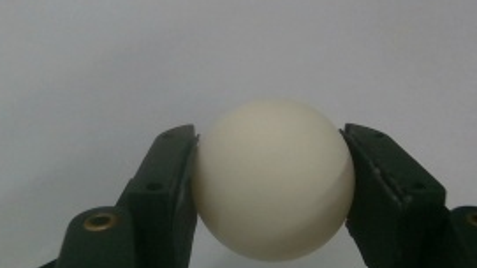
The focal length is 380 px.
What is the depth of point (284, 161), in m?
0.07
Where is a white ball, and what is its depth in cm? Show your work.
Pixel: (271, 180)
Edges: (194, 166), (352, 193)
Apparent size = sqrt((352 - 194)^2 + (193 - 166)^2) = 160 px
Real size ≈ 3.3 cm
Depth = focal length * real size / apparent size = 380 * 3.3 / 160 = 7.8 cm
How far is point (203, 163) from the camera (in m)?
0.08
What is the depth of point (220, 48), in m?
0.23
